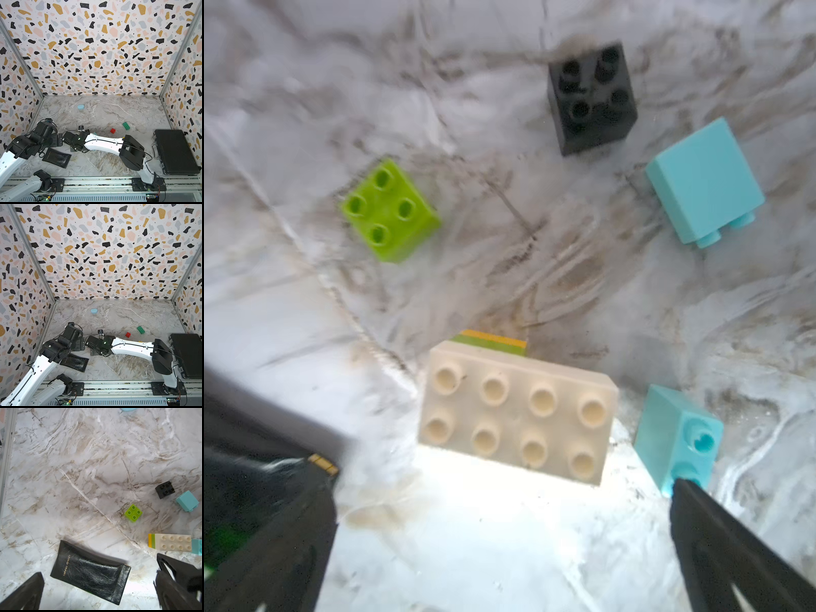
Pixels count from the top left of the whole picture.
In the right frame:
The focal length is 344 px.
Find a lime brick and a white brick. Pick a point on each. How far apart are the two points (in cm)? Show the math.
Lime brick: at (391, 209), depth: about 15.4 cm
White brick: at (515, 417), depth: about 11.3 cm
Offset in the image plane: about 9.2 cm
Depth offset = 15.4 - 11.3 = 4.1 cm
Total distance = sqrt(offset in the image plane^2 + depth offset^2) = sqrt(9.2^2 + 4.1^2) = 10.1 cm
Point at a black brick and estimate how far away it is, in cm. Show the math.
Pixel: (591, 98)
Edges: (551, 107), (632, 89)
Size in pixels = sqrt((632 - 551)^2 + (107 - 89)^2) = 83 px
Actual size: about 3.3 cm
Distance from the camera = focal length * actual size / size in pixels = 344 * 3.3 / 83 = 13.7 cm
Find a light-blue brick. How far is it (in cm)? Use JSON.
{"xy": [676, 437], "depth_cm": 12.9}
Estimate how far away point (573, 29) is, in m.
0.163
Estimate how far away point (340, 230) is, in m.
0.177
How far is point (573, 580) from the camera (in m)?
0.173
